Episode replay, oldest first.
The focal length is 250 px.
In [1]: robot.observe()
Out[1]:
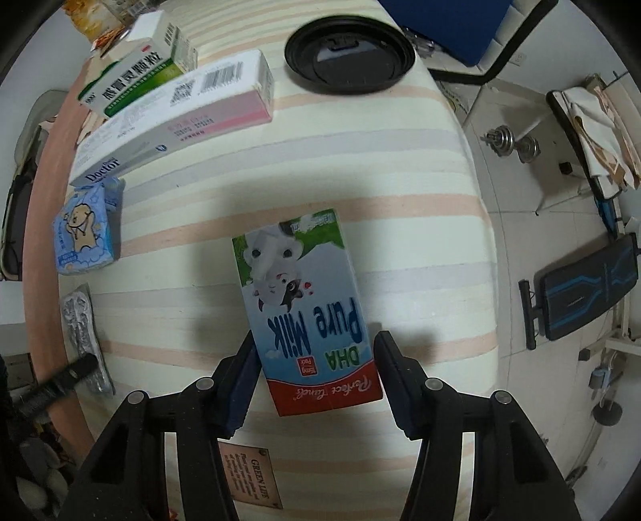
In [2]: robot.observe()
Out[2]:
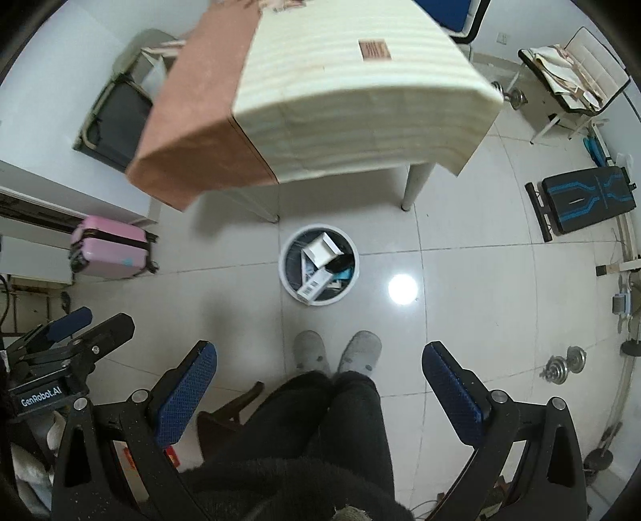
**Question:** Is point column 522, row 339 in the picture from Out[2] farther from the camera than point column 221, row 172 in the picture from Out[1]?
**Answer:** yes

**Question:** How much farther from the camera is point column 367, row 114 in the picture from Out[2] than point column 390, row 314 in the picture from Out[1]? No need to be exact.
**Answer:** 230 mm

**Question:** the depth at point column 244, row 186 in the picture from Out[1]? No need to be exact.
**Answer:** 146 mm

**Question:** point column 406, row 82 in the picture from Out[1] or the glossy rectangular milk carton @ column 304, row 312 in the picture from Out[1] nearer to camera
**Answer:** the glossy rectangular milk carton @ column 304, row 312 in the picture from Out[1]

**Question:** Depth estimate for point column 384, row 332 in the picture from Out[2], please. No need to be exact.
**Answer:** 960 mm

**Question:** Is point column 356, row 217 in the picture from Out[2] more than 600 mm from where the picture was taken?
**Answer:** yes

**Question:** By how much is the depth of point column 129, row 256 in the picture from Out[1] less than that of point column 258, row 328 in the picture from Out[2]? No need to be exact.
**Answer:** 913 mm

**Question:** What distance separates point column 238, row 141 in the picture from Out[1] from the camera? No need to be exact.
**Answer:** 148 mm

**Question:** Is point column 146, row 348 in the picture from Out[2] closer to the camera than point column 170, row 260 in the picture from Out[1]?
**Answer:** no

